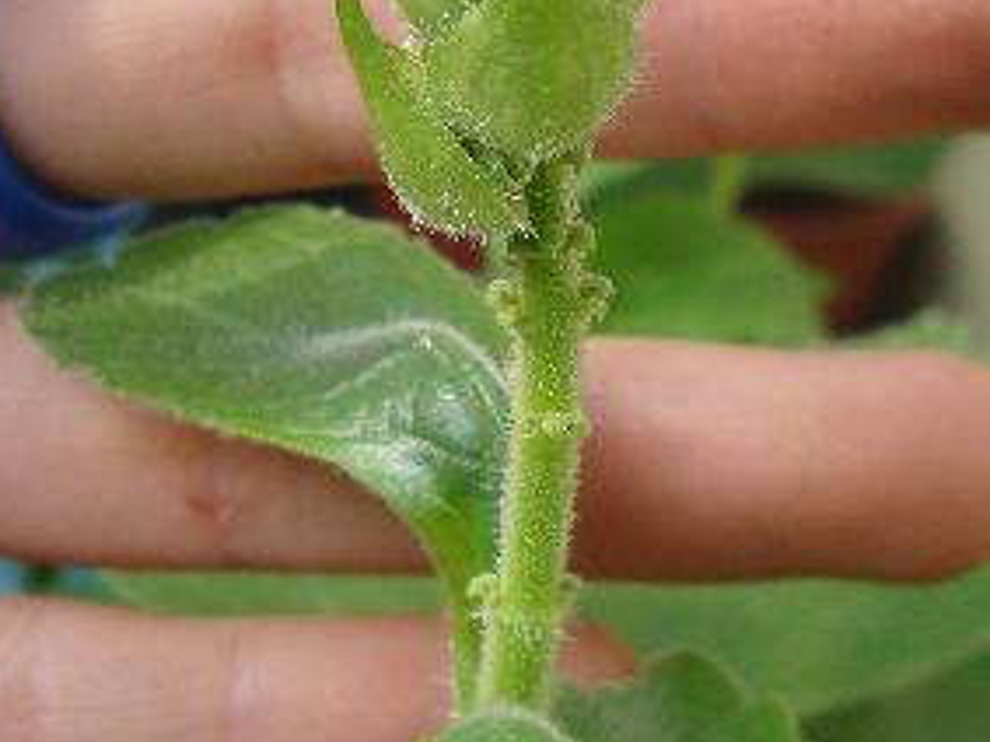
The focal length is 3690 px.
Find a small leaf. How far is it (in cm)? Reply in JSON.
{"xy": [306, 355], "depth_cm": 22.8}
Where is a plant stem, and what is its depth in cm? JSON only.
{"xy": [540, 446], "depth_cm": 19.0}
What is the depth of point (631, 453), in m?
0.248
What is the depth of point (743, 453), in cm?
24.9
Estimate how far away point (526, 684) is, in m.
0.200
